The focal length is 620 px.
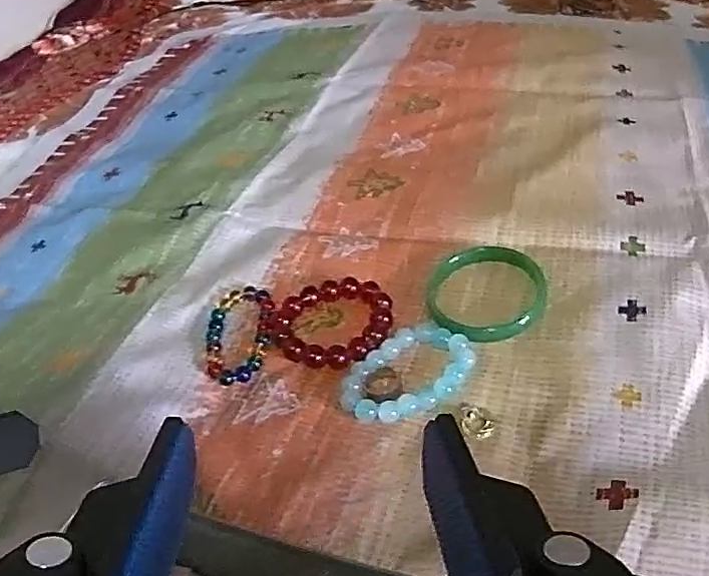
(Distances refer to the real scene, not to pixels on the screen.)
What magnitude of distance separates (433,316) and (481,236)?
0.075m

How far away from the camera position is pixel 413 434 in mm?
300

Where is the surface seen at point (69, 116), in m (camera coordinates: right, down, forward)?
(-0.354, -0.216, 0.693)

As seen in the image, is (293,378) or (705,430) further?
(293,378)

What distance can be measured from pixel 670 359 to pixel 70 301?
15.56 inches

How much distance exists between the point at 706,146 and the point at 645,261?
16.3cm

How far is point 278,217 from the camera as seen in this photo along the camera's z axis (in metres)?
0.453

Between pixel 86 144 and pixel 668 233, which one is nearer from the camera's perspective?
pixel 668 233

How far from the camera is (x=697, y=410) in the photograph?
0.271 m

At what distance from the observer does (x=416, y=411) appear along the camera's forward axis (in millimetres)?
308

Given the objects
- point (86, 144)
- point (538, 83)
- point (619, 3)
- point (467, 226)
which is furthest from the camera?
point (619, 3)

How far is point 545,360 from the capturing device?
31.6cm

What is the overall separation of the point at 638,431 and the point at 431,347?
0.399ft

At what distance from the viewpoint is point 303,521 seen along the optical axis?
267 mm

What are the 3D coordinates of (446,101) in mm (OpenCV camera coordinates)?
(85, -169, 541)

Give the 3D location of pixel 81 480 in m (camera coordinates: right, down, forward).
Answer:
(-0.144, 0.103, 0.294)

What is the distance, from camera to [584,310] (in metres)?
0.333

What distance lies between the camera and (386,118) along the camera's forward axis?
536mm

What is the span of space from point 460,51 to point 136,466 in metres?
0.520

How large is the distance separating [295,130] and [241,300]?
21.9cm

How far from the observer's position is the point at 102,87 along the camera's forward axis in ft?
2.432

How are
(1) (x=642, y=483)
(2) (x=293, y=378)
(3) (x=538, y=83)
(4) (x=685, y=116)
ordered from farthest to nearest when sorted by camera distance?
(3) (x=538, y=83) → (4) (x=685, y=116) → (2) (x=293, y=378) → (1) (x=642, y=483)
